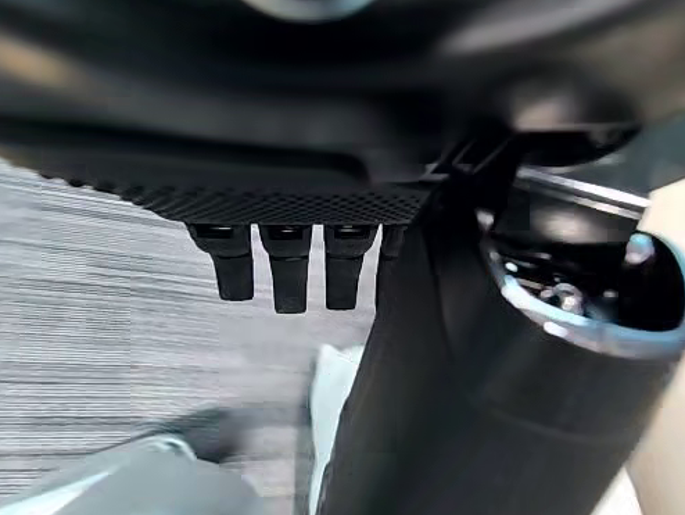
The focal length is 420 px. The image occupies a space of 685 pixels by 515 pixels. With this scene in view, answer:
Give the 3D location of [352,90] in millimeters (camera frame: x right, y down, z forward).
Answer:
(1, -21, 53)

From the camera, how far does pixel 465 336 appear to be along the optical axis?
63 mm

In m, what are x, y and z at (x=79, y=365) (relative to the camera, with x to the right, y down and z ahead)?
(-0.341, 0.140, 0.530)

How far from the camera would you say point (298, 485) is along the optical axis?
0.566m

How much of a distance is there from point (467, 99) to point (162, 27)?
0.121 ft

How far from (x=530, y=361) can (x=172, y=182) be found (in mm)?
61

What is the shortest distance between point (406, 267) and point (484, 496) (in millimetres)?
39

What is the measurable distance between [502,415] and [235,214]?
0.209 feet

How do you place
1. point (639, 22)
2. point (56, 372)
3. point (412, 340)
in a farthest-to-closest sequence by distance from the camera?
1. point (56, 372)
2. point (412, 340)
3. point (639, 22)

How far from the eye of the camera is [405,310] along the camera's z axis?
7.4 cm

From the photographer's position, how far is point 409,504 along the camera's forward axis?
7.5 centimetres

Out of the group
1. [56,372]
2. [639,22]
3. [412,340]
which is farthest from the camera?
[56,372]

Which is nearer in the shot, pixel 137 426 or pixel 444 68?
pixel 444 68

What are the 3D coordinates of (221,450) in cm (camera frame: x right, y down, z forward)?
(-16.2, 25.8, 55.0)

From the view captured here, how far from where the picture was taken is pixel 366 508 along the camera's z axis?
0.273 feet

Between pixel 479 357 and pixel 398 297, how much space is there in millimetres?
19

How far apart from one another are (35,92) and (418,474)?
80mm

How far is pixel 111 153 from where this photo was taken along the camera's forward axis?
6.0 centimetres

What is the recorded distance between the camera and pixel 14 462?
19.00 inches

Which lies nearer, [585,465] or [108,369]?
[585,465]

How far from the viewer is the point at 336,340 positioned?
0.640m

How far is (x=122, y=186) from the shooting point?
0.071 metres

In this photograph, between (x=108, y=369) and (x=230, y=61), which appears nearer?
(x=230, y=61)
